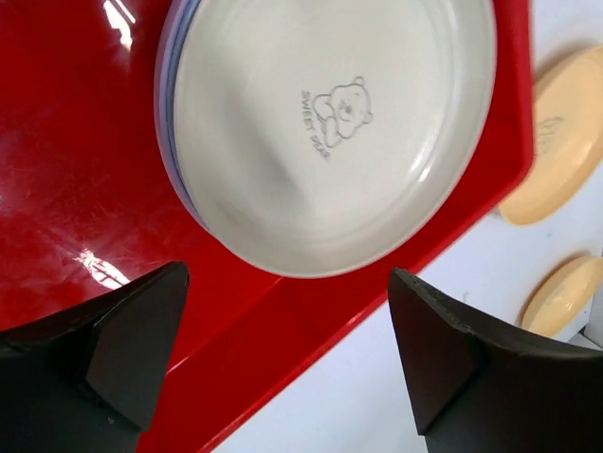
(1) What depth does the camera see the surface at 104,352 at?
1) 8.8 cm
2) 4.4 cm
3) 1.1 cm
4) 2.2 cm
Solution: 1)
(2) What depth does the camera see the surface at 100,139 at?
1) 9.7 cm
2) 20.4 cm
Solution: 2)
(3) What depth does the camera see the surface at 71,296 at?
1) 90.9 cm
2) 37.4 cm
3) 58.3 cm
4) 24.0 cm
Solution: 4)
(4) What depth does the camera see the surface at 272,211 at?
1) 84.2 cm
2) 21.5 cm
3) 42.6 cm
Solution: 2)
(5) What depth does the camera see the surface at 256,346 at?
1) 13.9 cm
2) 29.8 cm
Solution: 2)
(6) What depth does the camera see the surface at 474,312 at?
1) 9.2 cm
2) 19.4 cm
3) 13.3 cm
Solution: 1)
